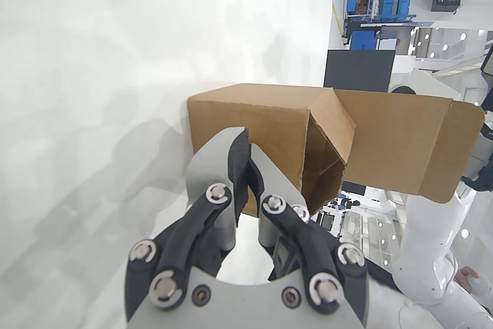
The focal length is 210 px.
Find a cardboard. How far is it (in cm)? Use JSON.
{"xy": [303, 140], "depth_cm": 12.0}
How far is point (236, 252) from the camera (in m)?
0.265
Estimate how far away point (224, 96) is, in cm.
14.6
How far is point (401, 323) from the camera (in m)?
0.594
